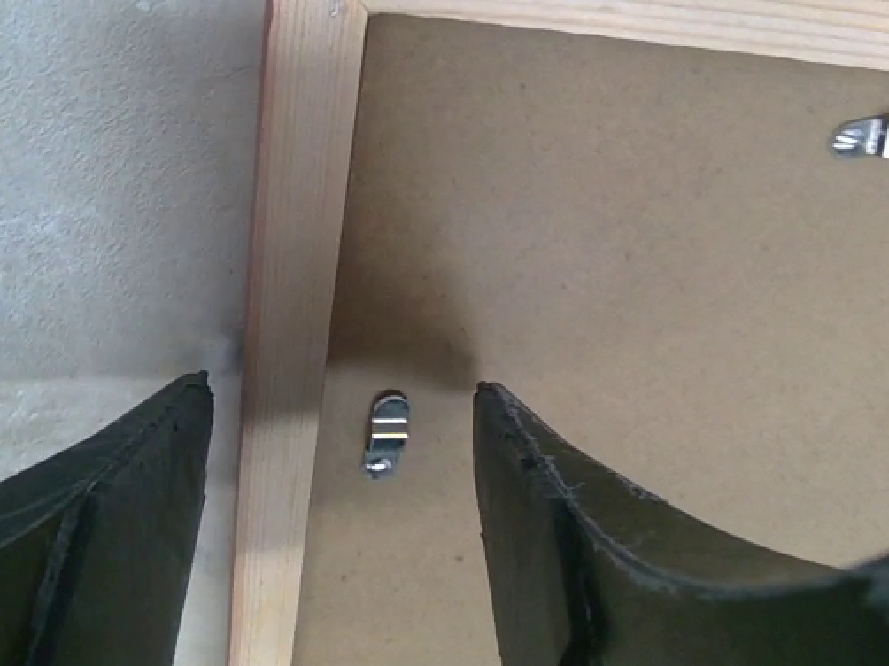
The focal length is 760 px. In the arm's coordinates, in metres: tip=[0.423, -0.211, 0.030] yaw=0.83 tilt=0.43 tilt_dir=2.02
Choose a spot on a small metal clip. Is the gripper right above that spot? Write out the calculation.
Small metal clip: pixel (390, 408)
Going straight down, the gripper lands at: (337, 369)
Error right in the image ≈ 0.011 m
Error up in the image ≈ -0.010 m
Image right, in the arm's axes = (cos(yaw), sin(yaw)) = (cos(0.83), sin(0.83)) = (0.675, 0.738)
Image up, in the arm's axes = (-sin(yaw), cos(yaw)) = (-0.738, 0.675)
Move = error right · image right + error up · image up = 0.011 · (0.675, 0.738) + (-0.010) · (-0.738, 0.675) = (0.015, 0.001) m
New position = tip + move = (0.423, -0.211) + (0.015, 0.001) = (0.438, -0.210) m
Length of the move = √(0.015² + 0.001²) = 0.015 m
Lined up (within 0.02 m)? 0.015 < 0.02, so yes
